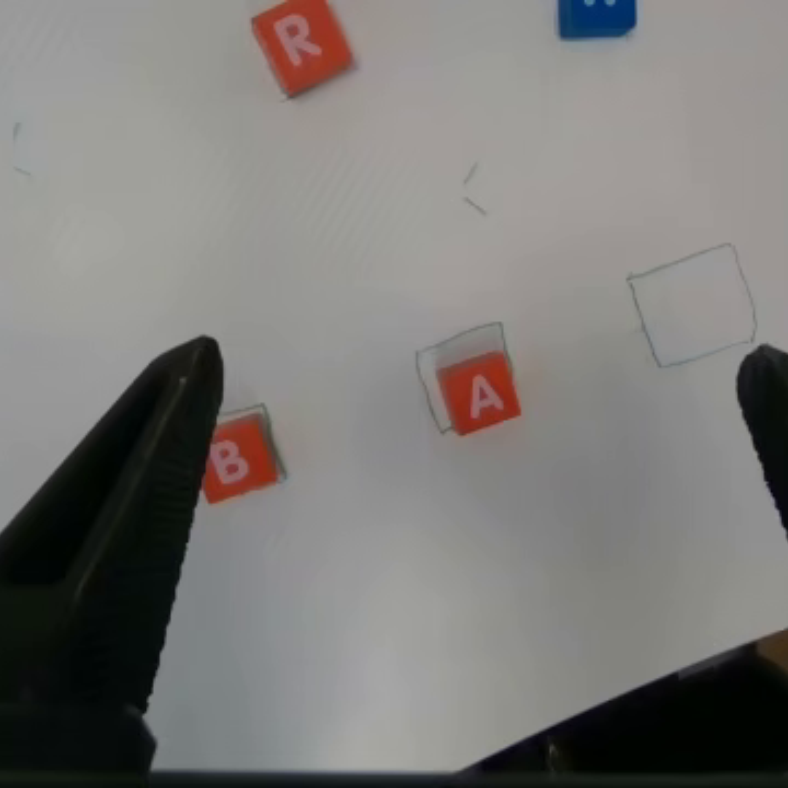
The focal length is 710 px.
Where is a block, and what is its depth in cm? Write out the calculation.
Location: (473, 381)
Opposite edges: (447, 403), (514, 381)
Apparent span = √((514 - 447)² + (403 - 381)²) = 71 px
Physical span ≈ 3.1 cm
Depth = focal length × physical span / apparent span = 710 × 3.1 / 71 = 31.0 cm
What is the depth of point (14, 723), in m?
0.06
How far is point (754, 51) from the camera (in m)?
0.33
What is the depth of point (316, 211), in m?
0.30
